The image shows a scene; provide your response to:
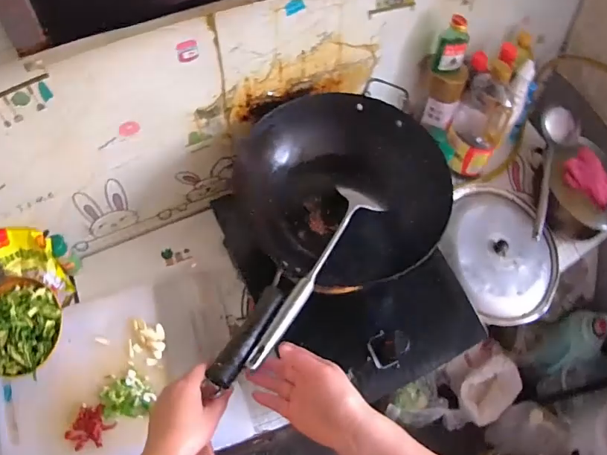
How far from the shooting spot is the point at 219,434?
26.41 inches

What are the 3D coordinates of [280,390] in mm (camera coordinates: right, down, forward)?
(-20, 175, 474)

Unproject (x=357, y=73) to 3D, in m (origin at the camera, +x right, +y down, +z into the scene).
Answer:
(0.104, -0.265, 0.773)

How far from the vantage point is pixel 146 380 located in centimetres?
69.1

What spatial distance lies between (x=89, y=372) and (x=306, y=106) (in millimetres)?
575

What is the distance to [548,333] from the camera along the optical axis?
122.3 centimetres

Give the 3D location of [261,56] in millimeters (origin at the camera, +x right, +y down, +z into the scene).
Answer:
(-52, -249, 637)

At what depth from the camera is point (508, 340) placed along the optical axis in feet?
4.24

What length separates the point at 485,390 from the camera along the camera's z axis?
1267 mm

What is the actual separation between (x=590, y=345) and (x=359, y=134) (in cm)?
100.6

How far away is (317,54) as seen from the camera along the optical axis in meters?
0.69

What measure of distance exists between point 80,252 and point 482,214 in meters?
0.79

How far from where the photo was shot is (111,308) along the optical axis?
764 mm

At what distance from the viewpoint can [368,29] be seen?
693 millimetres

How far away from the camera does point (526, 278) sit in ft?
2.74
